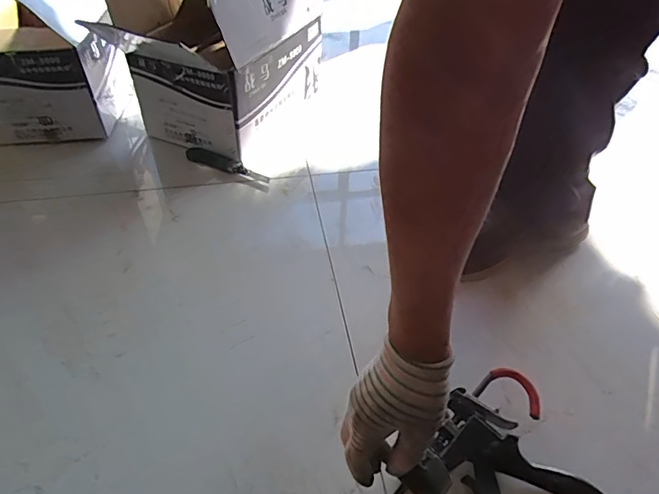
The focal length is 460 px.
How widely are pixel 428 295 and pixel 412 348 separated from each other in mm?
54

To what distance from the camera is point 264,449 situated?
522 mm

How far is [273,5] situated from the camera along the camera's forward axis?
2.930ft

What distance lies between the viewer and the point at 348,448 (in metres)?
0.424

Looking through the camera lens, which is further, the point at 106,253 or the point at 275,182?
the point at 275,182

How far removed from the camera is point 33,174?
854 mm

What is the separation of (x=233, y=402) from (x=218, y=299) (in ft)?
0.554

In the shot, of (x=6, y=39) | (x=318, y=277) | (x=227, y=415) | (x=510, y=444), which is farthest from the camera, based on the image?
(x=6, y=39)

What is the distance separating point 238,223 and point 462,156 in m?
0.545

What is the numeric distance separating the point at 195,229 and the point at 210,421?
0.354 metres

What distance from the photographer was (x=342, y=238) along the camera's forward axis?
769 millimetres

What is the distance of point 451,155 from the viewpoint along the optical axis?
32.0 cm

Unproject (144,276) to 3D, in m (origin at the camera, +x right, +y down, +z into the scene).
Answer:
(-0.286, 0.046, 0.694)

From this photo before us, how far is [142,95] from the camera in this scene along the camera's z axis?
0.939 meters

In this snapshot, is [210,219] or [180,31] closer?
[210,219]

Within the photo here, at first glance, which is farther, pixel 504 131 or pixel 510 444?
pixel 510 444

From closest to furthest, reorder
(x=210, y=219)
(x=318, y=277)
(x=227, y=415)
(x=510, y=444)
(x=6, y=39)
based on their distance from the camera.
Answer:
1. (x=510, y=444)
2. (x=227, y=415)
3. (x=318, y=277)
4. (x=210, y=219)
5. (x=6, y=39)

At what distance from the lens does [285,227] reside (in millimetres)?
793

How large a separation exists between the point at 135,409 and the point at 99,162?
1.874 feet

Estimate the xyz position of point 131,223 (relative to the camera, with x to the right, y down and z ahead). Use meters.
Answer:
(-0.365, -0.044, 0.828)

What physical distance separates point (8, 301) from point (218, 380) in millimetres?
360

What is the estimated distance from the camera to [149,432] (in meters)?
0.526

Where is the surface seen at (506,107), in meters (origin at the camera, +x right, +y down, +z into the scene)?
(0.111, -0.088, 0.300)
